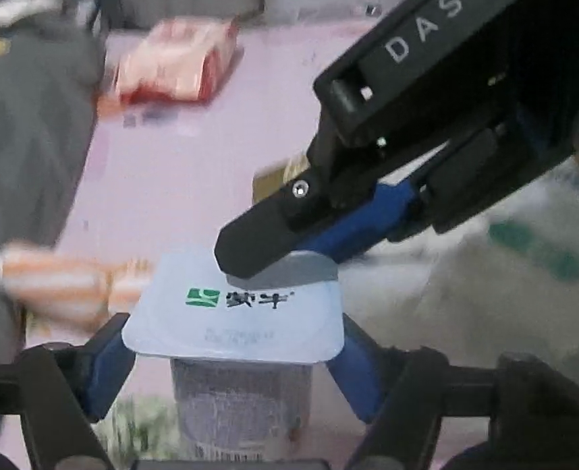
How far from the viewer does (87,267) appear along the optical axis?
11.10 inches

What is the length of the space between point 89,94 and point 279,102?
0.219 m

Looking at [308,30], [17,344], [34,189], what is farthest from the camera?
[308,30]

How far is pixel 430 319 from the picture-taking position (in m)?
0.232

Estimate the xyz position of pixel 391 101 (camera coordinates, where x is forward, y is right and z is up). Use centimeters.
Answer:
(9.8, 2.1, 2.7)

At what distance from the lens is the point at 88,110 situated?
0.501 meters

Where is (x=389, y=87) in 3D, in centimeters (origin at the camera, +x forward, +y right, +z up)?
(9.8, 2.1, 3.0)

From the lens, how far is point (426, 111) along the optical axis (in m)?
0.109

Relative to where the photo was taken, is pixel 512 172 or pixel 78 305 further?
pixel 78 305

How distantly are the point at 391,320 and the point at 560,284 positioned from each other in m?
0.084

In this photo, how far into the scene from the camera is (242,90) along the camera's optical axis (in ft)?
1.930

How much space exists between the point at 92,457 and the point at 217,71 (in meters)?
0.565

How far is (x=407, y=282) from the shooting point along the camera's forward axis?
0.250 metres

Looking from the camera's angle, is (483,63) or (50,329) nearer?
(483,63)

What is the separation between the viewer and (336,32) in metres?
0.748

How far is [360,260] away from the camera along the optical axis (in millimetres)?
275

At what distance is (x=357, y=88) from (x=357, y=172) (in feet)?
0.085

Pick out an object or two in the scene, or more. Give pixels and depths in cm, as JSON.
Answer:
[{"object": "foil lid", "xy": [236, 308], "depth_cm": 13.9}, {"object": "yogurt cup", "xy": [239, 403], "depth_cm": 13.5}]
